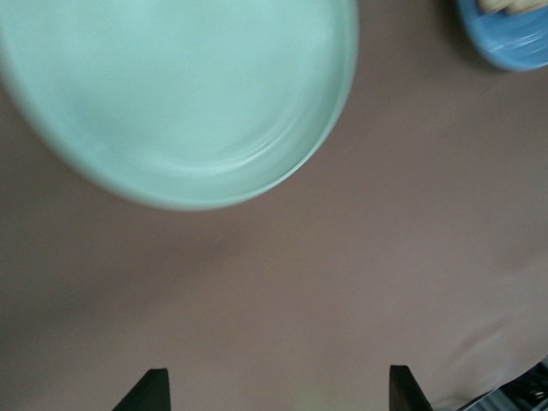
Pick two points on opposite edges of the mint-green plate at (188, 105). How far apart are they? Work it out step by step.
True size: about 21.0 cm
Opposite edges: (18, 104), (344, 104)
Size in pixels = 344 - 18 = 326 px
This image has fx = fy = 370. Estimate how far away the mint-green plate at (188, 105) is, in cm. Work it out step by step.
Depth = focal length * true size / size in pixels = 370 * 21.0 / 326 = 23.8 cm
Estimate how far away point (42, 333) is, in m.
0.285
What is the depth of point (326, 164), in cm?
32.2
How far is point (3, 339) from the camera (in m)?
0.274
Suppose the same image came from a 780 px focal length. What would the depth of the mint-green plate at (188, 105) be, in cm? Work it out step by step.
Depth = focal length * true size / size in pixels = 780 * 21.0 / 326 = 50.2 cm
